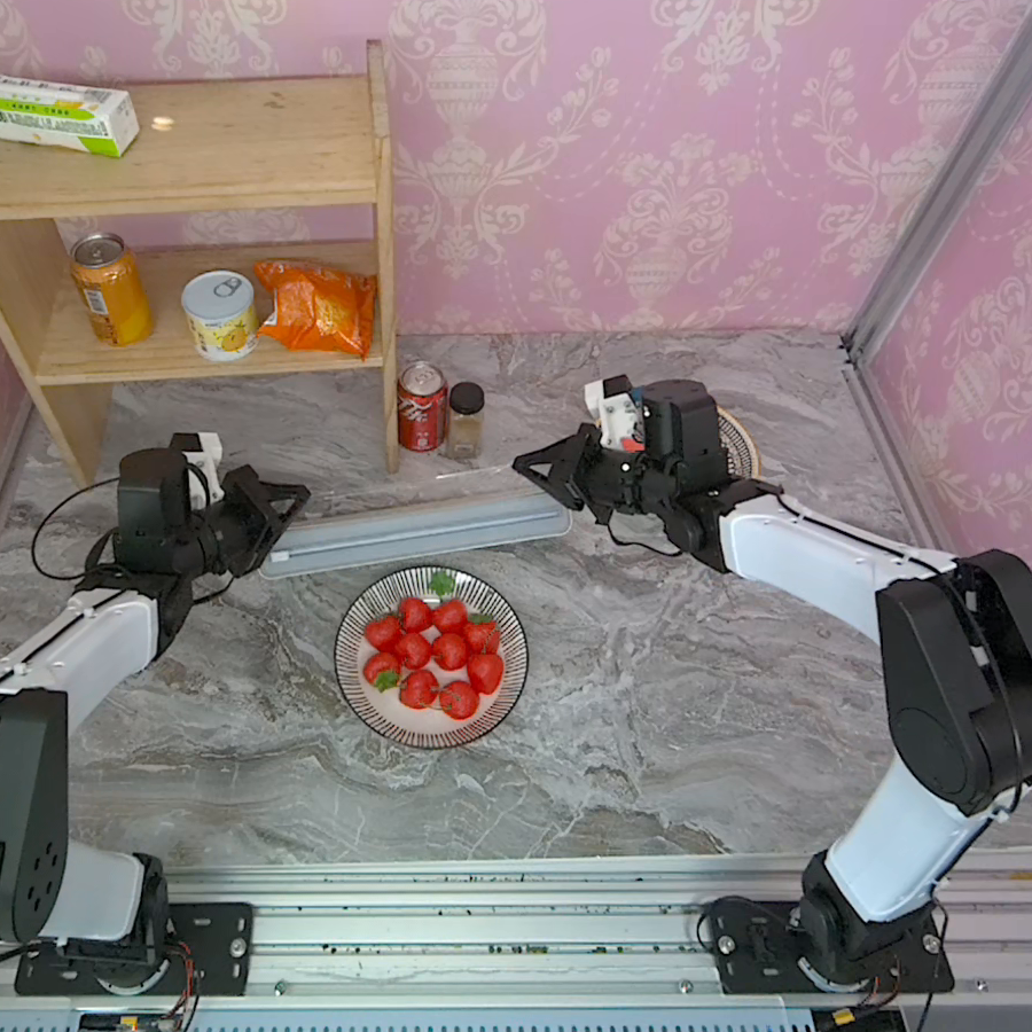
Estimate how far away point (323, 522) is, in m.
1.036
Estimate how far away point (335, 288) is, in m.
0.932
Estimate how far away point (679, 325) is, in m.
1.255
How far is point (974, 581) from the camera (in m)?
0.525
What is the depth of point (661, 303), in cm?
121.3
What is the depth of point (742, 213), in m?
1.101
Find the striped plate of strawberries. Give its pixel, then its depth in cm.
(387, 714), 87.2 cm
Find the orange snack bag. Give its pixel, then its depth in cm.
(313, 310), 90.0 cm
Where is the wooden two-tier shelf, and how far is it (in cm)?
(4, 220), 74.1 cm
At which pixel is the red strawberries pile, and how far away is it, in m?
(448, 655), 0.893 m
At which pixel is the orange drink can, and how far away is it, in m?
(114, 283), 0.850 m
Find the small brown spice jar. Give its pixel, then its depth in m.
(467, 399), 1.038 m
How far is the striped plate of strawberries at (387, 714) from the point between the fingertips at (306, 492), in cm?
24.2
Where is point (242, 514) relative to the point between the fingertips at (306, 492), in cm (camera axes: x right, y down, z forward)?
-4.9, 1.3, -9.2
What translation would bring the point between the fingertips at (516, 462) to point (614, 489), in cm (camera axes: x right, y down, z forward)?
7.9, 2.0, -10.3
